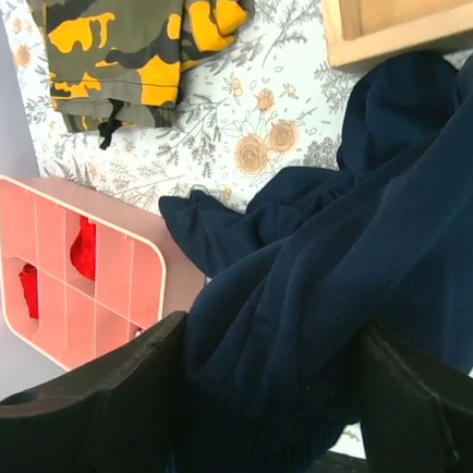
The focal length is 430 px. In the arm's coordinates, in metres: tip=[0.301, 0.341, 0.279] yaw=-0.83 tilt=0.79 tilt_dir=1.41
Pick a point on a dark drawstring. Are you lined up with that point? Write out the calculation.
Dark drawstring: at (112, 124)
Going straight down, the gripper lands at: (267, 321)
Gap right in the image ≈ -0.341 m
Gap up in the image ≈ 0.078 m
Image right, in the arm's axes = (cos(yaw), sin(yaw)) = (cos(-0.83), sin(-0.83)) = (0.675, -0.738)
Image up, in the arm's axes = (-sin(yaw), cos(yaw)) = (0.738, 0.675)
Move = gap right × image right + gap up × image up = -0.341 × (0.675, -0.738) + 0.078 × (0.738, 0.675) = (-0.173, 0.304) m
Target = tip + move = (0.301, 0.341) + (-0.173, 0.304) = (0.128, 0.645) m
Length of the move = √((-0.173)² + 0.304²) = 0.350 m
Lined up (within 0.02 m)? 0.350 ≥ 0.02, so no
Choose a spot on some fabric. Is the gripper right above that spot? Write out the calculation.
Fabric: at (405, 239)
Going straight down, the gripper lands at: (267, 321)
Gap right in the image ≈ 0.043 m
Gap up in the image ≈ 0.032 m
Image right, in the arm's axes = (cos(yaw), sin(yaw)) = (cos(-0.83), sin(-0.83)) = (0.675, -0.738)
Image up, in the arm's axes = (-sin(yaw), cos(yaw)) = (0.738, 0.675)
Move = gap right × image right + gap up × image up = 0.043 × (0.675, -0.738) + 0.032 × (0.738, 0.675) = (0.053, -0.010) m
Target = tip + move = (0.301, 0.341) + (0.053, -0.010) = (0.354, 0.331) m
Length of the move = √(0.053² + (-0.010)²) = 0.054 m
Lined up (within 0.02 m)? 0.054 ≥ 0.02, so no
